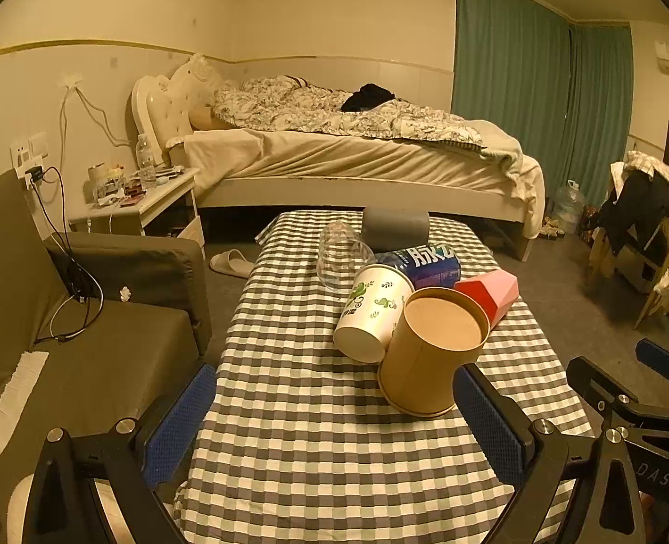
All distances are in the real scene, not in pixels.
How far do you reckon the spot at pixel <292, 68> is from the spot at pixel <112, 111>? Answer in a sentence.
In the real scene, the spot at pixel <292, 68> and the spot at pixel <112, 111> are separated by 1.85 m, point to point.
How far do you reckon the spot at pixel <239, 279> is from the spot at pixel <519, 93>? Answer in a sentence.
In the real scene, the spot at pixel <239, 279> and the spot at pixel <519, 93> are separated by 3.25 m, point to point.
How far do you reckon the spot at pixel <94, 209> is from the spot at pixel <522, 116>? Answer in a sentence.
In the real scene, the spot at pixel <94, 209> and the spot at pixel <522, 116> are separated by 3.62 m, point to point.
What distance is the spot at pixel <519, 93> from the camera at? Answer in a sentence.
The spot at pixel <519, 93> has a depth from the camera of 2.20 m.
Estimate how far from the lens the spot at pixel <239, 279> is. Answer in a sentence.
Measured from the camera, the spot at pixel <239, 279> is 1.22 m away.
